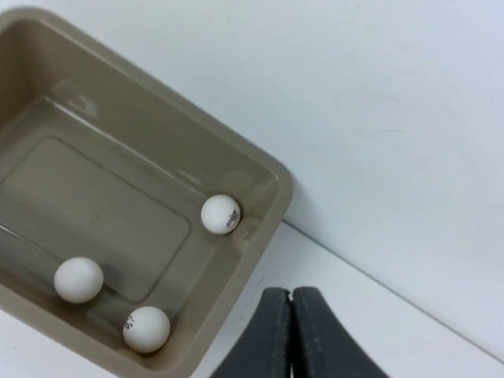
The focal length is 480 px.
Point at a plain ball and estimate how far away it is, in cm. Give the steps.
Position in the image: (78, 276)
Edge pixels: (78, 257), (78, 303)
Apparent size = 303 - 257 = 46 px
Actual size ~ 3.9 cm
Distance from the camera = focal length * actual size / apparent size = 480 * 3.9 / 46 = 40.7 cm
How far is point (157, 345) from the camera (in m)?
0.420
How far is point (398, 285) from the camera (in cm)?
53.1
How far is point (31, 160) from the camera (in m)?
0.472
